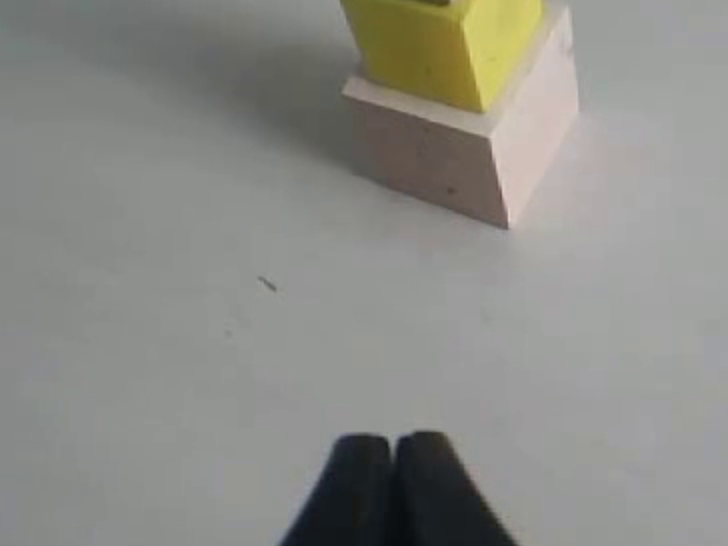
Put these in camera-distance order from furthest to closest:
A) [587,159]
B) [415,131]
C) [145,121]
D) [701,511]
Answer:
[145,121] → [587,159] → [415,131] → [701,511]

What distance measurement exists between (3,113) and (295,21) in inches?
7.54

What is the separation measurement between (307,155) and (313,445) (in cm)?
16.7

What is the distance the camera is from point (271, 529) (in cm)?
44.6

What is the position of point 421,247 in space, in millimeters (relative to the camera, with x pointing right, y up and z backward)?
(29, 13, -497)

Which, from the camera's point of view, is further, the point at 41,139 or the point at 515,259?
the point at 41,139

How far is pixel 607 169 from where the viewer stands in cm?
49.3

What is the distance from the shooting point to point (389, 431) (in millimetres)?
455

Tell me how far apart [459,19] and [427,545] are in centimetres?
31.5

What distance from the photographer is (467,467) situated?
43.8 centimetres

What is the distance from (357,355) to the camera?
478 mm

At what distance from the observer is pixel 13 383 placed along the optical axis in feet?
1.70

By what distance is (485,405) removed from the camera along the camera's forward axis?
45.0 cm

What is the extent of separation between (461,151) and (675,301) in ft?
0.39

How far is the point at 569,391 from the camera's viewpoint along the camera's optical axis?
1.454 ft

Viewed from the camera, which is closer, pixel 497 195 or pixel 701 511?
pixel 701 511

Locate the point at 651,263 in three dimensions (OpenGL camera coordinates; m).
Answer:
(0.135, 0.005, -0.462)

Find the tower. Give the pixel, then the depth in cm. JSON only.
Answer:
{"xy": [451, 29], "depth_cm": 38.6}
